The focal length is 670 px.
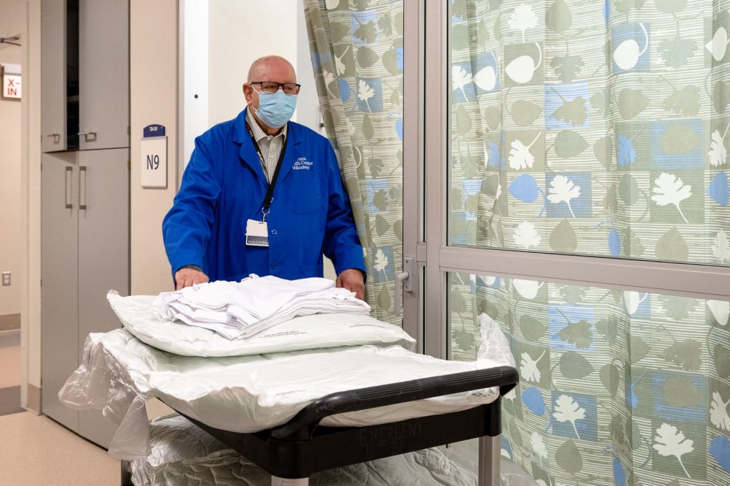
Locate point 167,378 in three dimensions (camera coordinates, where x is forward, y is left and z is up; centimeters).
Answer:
(106, 31, -21)

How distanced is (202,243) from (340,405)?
45.4 inches

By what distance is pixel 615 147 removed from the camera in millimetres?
1488

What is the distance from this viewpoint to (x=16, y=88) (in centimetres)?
576

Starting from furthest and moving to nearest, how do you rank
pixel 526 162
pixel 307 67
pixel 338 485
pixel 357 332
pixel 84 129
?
pixel 84 129
pixel 307 67
pixel 526 162
pixel 357 332
pixel 338 485

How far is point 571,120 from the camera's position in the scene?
1572 mm

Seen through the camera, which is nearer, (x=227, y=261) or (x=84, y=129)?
(x=227, y=261)

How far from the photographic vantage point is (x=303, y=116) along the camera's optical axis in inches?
113

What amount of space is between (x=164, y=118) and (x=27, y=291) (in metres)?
1.78

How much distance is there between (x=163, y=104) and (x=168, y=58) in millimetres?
192

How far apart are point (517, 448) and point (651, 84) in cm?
92

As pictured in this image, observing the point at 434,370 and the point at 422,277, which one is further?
the point at 422,277

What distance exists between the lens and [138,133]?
3019 millimetres

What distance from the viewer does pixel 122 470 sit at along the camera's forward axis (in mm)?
1409

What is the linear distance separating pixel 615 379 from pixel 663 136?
21.3 inches

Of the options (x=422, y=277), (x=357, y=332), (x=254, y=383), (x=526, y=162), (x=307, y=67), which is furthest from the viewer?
(x=307, y=67)

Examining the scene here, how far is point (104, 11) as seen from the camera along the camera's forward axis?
318 centimetres

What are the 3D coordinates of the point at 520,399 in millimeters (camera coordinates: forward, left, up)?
(1697, -393, -394)

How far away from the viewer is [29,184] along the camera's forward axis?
3921 mm

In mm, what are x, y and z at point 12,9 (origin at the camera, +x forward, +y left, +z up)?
(3948, 2079, 1380)

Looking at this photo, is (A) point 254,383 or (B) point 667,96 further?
(B) point 667,96

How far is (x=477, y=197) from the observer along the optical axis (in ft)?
5.89

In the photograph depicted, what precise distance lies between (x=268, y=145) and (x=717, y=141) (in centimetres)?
133
